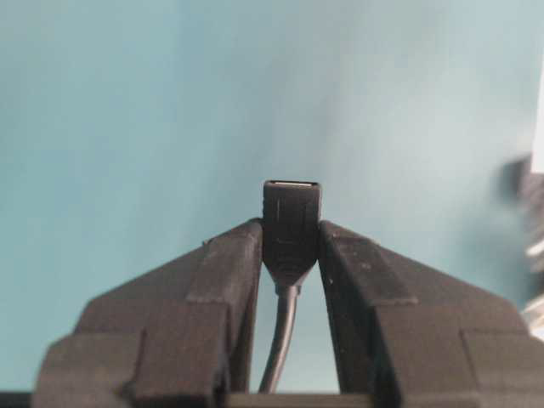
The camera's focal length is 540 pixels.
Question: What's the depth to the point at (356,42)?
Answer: 367 mm.

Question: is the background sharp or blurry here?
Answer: Blurry

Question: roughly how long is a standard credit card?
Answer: A standard credit card is about 85.6 mm long.

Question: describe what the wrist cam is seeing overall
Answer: Two dark gripper fingers reach in from the bottom and hold a small black piece with a thin brownish cable or stem running down from it. Behind them is a plain pale blue surface. Some blurry white and grey shapes sit at the right edge.

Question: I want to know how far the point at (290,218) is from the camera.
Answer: 155 mm.

